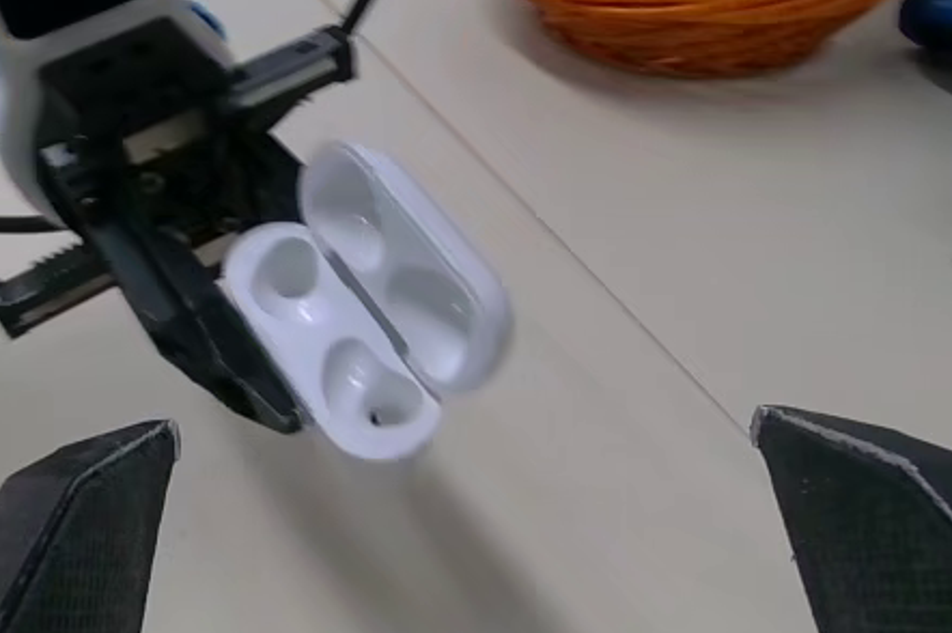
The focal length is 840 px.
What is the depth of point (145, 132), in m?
0.21
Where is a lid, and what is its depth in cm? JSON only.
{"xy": [438, 300], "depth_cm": 16.2}
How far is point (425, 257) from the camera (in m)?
0.16
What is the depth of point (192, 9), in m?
0.21
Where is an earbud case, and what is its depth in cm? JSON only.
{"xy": [371, 302], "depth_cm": 17.2}
